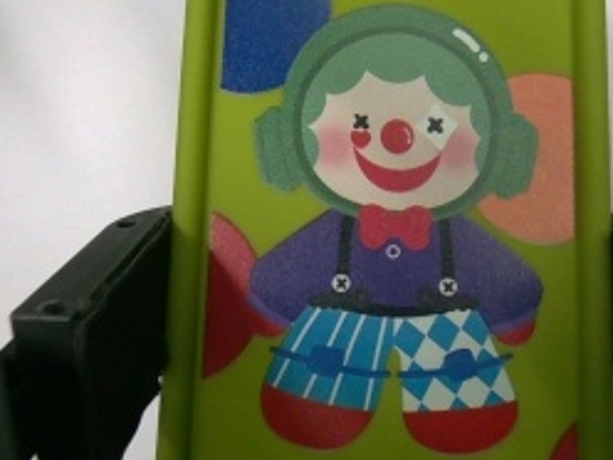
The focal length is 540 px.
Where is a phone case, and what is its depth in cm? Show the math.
Location: (391, 327)
Edges: (174, 197), (606, 197)
Size in the image = 606 − 174 = 432 px
Actual size ≈ 6.8 cm
Depth = focal length × actual size / size in the image = 540 × 6.8 / 432 = 8.5 cm
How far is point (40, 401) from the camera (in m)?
0.062
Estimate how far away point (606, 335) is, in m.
0.082
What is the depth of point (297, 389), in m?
0.083
